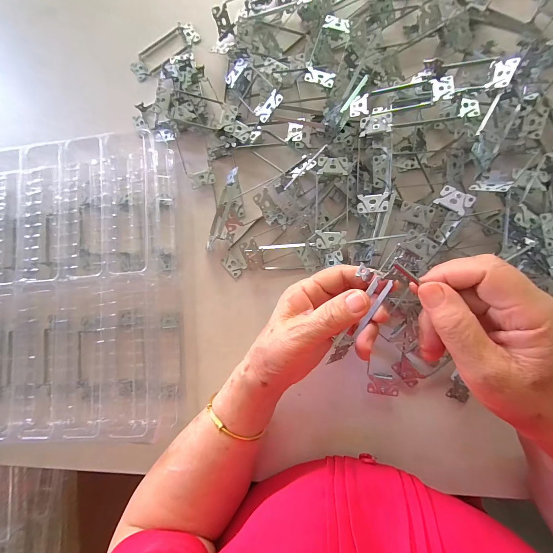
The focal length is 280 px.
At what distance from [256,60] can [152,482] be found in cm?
49.8

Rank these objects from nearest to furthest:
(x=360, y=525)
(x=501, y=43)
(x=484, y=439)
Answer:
(x=360, y=525) → (x=484, y=439) → (x=501, y=43)

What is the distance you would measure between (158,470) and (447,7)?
2.004ft

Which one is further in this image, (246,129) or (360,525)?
(246,129)

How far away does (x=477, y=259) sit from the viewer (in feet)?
0.599

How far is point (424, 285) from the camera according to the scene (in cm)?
19.5

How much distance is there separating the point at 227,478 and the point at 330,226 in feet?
0.960

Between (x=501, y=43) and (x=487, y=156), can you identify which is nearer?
(x=487, y=156)

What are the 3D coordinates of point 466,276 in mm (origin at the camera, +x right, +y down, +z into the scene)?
(125, 0, 183)

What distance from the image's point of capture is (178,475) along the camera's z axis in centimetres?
26.9

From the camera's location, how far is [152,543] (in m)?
0.241

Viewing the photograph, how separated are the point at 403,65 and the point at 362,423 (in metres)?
0.446

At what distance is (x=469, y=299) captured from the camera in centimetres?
19.3

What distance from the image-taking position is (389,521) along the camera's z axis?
0.206 metres

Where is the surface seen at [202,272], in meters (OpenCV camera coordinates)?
(-0.096, -0.005, 0.360)

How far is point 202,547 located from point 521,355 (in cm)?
31.6

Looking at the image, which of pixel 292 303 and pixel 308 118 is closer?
pixel 292 303

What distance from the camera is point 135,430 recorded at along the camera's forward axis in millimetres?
311

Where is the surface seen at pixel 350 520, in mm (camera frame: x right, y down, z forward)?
(54, 179, 203)

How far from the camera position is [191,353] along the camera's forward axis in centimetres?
34.8

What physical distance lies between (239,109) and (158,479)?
0.432 meters

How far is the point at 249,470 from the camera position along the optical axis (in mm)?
300

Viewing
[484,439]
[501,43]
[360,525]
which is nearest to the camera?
[360,525]
